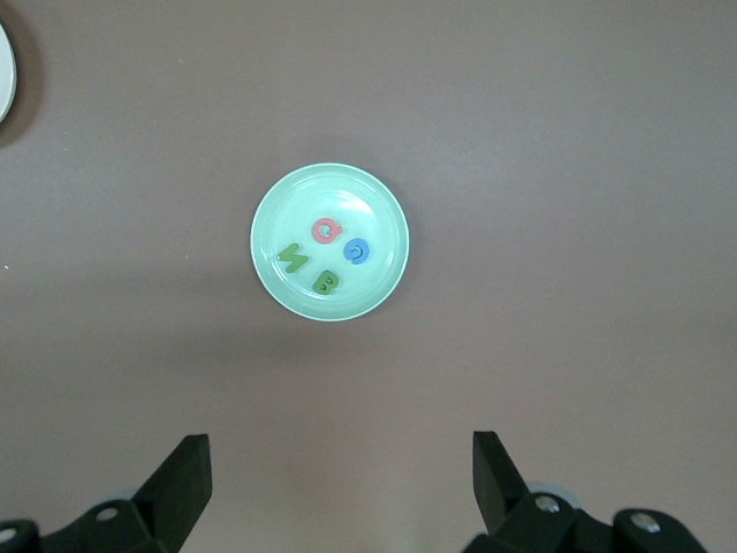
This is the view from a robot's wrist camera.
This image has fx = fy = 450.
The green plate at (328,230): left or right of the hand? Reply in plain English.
With respect to the fingers, the green plate at (328,230) is located on the left.
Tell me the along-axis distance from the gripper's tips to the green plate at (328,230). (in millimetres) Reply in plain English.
The approach-axis offset between the TCP and the green plate at (328,230) is 425 mm.
